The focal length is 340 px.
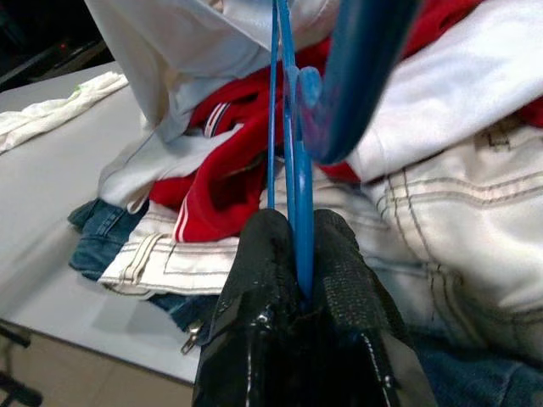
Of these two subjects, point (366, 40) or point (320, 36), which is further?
point (320, 36)

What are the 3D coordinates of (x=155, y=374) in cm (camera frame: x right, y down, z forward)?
(-7.6, 11.5, 22.6)

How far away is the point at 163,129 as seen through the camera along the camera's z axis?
348 millimetres

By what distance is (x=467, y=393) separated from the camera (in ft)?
0.43

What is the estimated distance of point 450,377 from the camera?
0.14m

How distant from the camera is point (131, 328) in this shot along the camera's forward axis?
0.25m

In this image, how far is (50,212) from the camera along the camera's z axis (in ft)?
1.35

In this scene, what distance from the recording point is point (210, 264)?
220 mm

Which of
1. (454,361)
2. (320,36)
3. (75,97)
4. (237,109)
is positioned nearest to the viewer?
(454,361)

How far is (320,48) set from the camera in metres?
0.23

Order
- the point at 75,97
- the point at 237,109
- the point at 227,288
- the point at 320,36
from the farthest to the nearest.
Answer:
1. the point at 75,97
2. the point at 237,109
3. the point at 320,36
4. the point at 227,288

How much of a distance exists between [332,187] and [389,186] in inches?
2.14

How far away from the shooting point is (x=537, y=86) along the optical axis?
0.14m

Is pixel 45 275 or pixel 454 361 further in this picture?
pixel 45 275

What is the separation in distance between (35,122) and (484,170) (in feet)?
2.62

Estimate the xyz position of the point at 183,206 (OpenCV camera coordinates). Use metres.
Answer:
(-0.064, 0.005, 0.252)

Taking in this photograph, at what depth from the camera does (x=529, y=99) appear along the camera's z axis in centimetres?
14.0

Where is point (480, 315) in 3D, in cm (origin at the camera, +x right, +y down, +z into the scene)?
(8.8, 4.8, 14.3)

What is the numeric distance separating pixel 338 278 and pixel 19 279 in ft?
1.25

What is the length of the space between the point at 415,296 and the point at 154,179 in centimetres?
22.1

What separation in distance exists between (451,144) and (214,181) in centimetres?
14.0

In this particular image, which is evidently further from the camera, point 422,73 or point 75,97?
point 75,97

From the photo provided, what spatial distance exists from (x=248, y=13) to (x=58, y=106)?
64.6cm
